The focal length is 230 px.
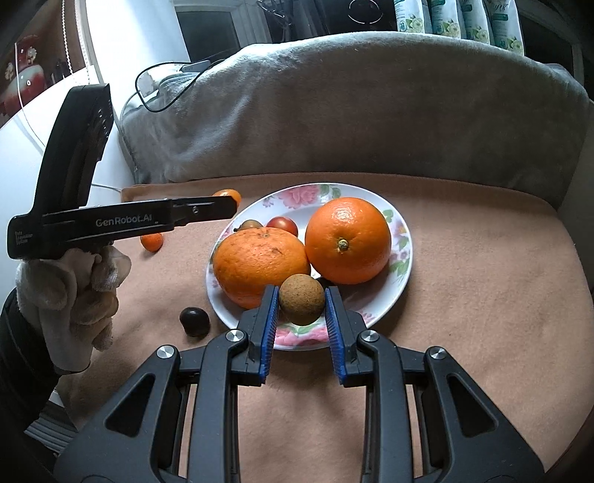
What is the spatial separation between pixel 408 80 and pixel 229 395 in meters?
0.264

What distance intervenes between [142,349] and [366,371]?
0.224 metres

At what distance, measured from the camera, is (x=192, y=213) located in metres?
0.144

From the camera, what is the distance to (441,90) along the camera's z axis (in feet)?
0.529

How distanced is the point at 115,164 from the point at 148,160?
0.344ft

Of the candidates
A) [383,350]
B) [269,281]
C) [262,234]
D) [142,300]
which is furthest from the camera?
[142,300]

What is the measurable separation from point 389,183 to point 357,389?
0.699 ft

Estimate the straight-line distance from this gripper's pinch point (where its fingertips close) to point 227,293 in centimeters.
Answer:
5.9

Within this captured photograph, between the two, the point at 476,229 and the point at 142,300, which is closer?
the point at 476,229

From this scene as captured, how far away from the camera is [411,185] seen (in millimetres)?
236

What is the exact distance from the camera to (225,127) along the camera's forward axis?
269 mm

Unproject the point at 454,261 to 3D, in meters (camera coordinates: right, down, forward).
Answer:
(0.139, 0.024, 0.170)

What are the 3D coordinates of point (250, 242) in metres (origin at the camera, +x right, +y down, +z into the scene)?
(-0.033, 0.005, 0.155)

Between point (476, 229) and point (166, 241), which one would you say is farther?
point (166, 241)

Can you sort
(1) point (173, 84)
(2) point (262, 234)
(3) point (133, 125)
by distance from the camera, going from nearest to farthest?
(2) point (262, 234), (1) point (173, 84), (3) point (133, 125)

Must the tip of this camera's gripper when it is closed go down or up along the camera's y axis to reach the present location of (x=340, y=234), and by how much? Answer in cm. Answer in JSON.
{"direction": "up", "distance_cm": 3.7}

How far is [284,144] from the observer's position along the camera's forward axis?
26.2 centimetres

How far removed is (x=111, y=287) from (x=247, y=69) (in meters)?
0.262

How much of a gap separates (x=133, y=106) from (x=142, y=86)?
0.430 feet

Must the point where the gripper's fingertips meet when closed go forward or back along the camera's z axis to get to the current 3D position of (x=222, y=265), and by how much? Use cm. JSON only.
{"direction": "forward", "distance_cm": 2.3}

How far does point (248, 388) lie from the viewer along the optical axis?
13.6 centimetres

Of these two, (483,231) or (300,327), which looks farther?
(483,231)

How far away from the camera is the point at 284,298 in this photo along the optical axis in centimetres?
11.5

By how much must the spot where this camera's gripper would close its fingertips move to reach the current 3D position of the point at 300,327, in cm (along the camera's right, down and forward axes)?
(0.0, 2.8, 2.1)

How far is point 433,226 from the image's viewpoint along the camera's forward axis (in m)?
0.203

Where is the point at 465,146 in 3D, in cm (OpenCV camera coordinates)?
(18.5, -9.8, 19.1)

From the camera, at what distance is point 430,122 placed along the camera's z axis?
0.628 ft
